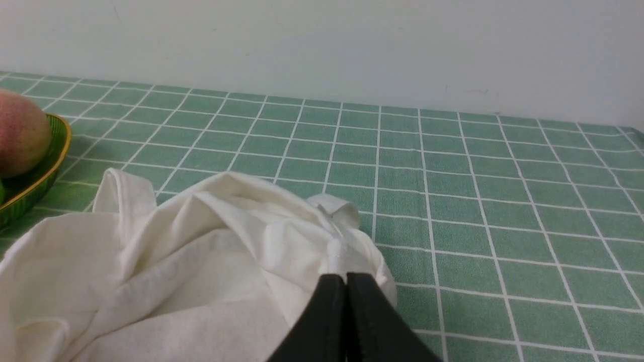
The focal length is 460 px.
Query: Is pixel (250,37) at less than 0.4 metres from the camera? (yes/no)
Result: No.
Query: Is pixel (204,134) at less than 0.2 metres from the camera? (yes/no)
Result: No.
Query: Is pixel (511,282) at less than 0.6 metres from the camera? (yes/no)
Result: Yes.
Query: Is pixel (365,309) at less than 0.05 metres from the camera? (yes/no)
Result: No.
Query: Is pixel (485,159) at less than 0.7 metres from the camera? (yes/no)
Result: Yes.
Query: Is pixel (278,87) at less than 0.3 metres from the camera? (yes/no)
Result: No.
